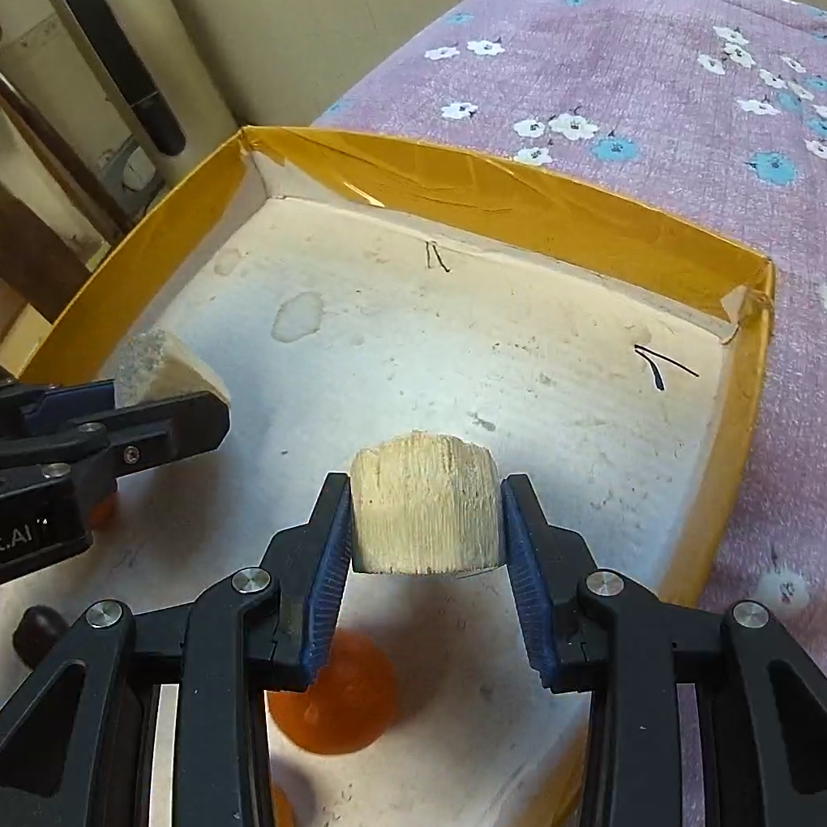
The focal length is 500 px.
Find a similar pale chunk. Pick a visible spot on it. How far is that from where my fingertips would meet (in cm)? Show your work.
Where the fingertips would meet: at (425, 496), depth ≈ 12.9 cm
Similar pale chunk: at (427, 503), depth ≈ 9.7 cm
Forward = object depth - fingertip depth = 9.7 - 12.9 = -3.2 cm
Right of the fingertips ≈ 0.0 cm
Down from the fingertips ≈ -0.8 cm
Straight-line distance = sqrt(forward^2 + right^2 + down^2) = sqrt((-3.2)^2 + 0.0^2 + (-0.8)^2) = 3.3 cm
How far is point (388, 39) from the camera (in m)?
1.24
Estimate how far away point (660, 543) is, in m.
0.12
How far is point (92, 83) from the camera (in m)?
1.27
